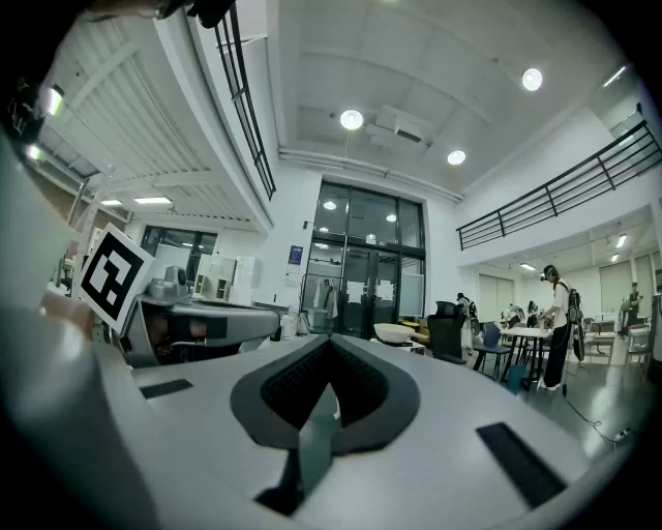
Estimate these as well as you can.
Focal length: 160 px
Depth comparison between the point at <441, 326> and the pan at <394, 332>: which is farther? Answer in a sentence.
The point at <441, 326> is the farther one.
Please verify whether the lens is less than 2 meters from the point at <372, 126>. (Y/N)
N
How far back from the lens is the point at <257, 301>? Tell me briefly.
Close to 3.19 meters.
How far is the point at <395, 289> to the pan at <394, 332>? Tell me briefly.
Approximately 3.44 meters.
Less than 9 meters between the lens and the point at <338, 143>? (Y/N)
Y
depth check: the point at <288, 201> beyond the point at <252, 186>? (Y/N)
Y
